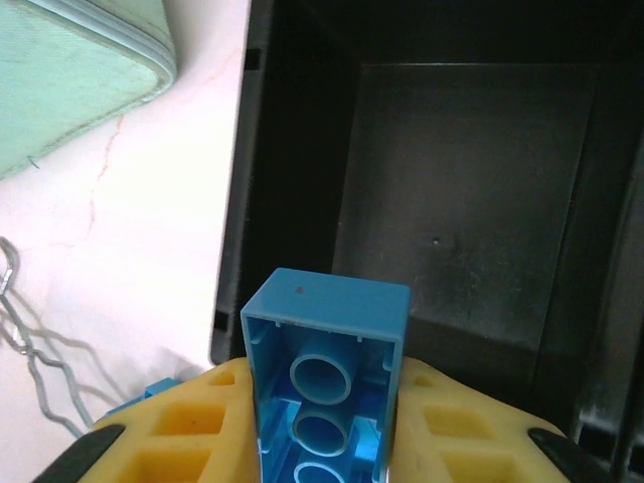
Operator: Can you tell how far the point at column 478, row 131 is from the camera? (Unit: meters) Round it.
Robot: Close to 0.17 meters.
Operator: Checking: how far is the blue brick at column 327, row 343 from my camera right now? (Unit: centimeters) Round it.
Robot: The depth is 8 centimeters.
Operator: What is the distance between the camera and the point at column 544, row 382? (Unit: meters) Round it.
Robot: Close to 0.14 meters.
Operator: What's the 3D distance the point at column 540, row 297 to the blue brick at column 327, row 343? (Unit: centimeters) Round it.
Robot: I get 12 centimeters.
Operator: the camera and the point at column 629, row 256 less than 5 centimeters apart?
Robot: Nope
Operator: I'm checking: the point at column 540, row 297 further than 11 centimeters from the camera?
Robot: Yep
